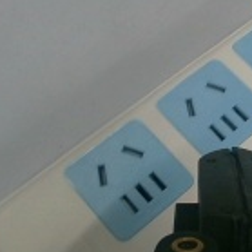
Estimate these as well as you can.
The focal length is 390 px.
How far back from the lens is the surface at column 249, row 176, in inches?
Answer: Around 3.4 in.
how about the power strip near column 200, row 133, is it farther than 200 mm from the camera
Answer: No.
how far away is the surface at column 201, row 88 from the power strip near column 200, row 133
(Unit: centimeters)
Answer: Around 2.0 cm.
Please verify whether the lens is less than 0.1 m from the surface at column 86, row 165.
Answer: No.
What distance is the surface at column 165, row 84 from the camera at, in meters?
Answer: Around 0.158 m.
